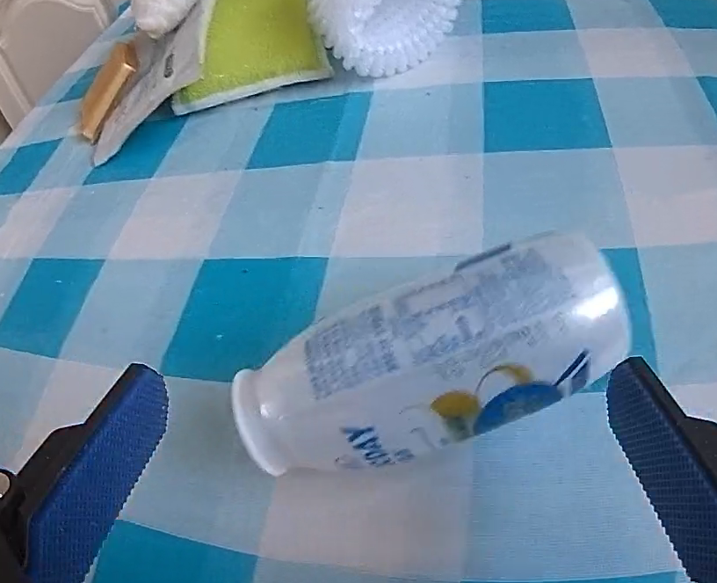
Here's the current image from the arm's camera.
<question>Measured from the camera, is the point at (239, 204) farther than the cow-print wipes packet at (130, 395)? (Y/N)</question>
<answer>not found</answer>
<question>What distance is the point at (411, 495) from the camera at (centimeters)?</question>
<answer>14.5 cm</answer>
